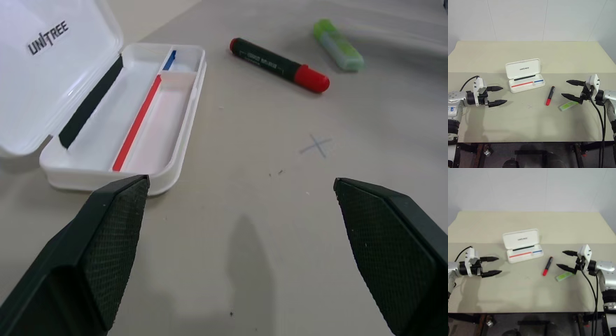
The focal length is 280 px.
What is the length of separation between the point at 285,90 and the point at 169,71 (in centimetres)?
11.1

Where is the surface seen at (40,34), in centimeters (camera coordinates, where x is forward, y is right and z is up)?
(19.1, -12.9, 9.4)

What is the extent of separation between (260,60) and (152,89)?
0.123 m

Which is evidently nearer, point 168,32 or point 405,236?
point 405,236

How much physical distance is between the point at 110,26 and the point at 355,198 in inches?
11.96

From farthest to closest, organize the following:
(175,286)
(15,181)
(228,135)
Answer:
1. (228,135)
2. (15,181)
3. (175,286)

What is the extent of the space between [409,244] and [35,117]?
0.738 ft

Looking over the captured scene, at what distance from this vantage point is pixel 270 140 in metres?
0.209

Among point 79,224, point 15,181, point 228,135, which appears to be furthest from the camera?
point 228,135

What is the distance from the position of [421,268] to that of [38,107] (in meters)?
0.232

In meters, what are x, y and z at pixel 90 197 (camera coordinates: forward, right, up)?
(0.075, -0.037, -0.008)

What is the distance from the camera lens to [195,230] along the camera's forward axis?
15.2 centimetres

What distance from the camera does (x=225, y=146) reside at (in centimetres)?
20.3

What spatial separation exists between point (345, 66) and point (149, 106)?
215 millimetres

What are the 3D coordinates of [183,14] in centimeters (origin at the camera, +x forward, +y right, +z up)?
(38.7, -5.7, 21.8)

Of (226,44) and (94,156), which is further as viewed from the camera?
(226,44)

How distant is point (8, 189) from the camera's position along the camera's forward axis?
164 mm

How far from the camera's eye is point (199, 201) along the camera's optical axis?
16.6 centimetres

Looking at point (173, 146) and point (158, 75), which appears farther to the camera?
point (158, 75)

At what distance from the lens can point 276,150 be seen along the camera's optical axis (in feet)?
0.661

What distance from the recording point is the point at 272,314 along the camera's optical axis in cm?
12.2

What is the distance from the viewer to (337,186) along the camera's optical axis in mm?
103

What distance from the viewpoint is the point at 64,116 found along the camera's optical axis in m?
0.201
